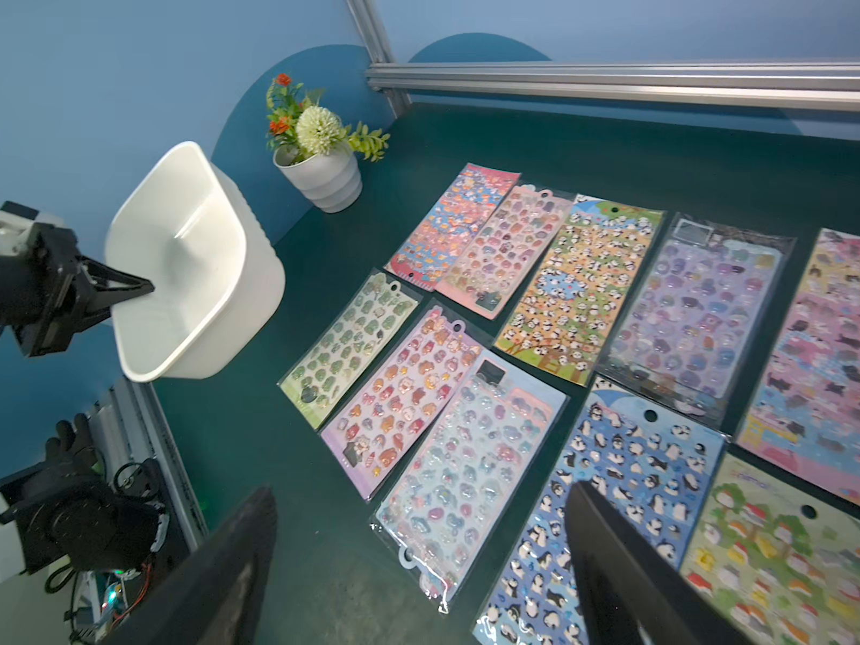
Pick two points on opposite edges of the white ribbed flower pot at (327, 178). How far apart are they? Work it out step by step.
True size ≈ 11.7 cm
Opposite edges: (290, 181), (360, 177)
Size in the image = √((360 - 290)² + (181 - 177)²) = 70 px
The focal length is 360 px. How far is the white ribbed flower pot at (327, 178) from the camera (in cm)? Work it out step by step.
Depth = focal length · true size / size in the image = 360 · 11.7 / 70 = 60.2 cm
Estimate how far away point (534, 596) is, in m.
0.28
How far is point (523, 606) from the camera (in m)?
0.28
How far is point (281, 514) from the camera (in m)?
0.39
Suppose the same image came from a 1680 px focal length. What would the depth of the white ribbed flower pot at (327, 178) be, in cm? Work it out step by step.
Depth = focal length · true size / size in the image = 1680 · 11.7 / 70 = 280.8 cm
